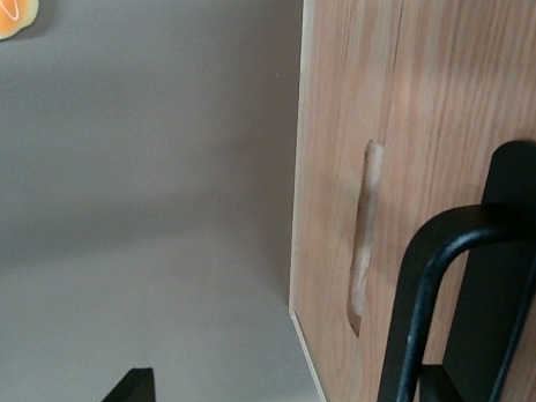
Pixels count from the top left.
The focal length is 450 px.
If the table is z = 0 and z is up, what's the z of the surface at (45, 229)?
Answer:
0.0 cm
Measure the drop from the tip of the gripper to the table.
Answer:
23.6 cm
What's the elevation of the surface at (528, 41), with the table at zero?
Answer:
24.6 cm
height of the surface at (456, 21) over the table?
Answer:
20.6 cm
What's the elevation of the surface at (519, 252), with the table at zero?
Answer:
26.7 cm
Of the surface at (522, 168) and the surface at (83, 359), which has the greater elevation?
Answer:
The surface at (522, 168)
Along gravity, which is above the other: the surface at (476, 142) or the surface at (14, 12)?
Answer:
The surface at (476, 142)
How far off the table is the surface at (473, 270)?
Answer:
25.0 cm
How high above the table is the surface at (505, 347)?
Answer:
27.2 cm
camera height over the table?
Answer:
35.8 cm
